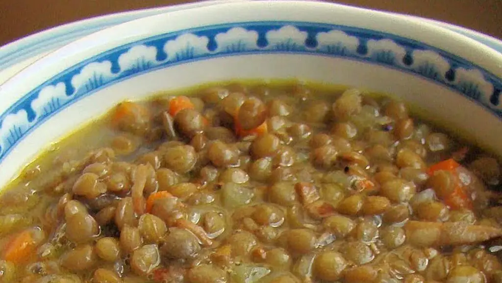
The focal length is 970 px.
How much does the diced carrot @ [459, 189] measure along its longest side? Report lengths in cm. 1.1 cm
Depth to the diced carrot @ [459, 189], please. Report lengths in cm. 20.7 cm
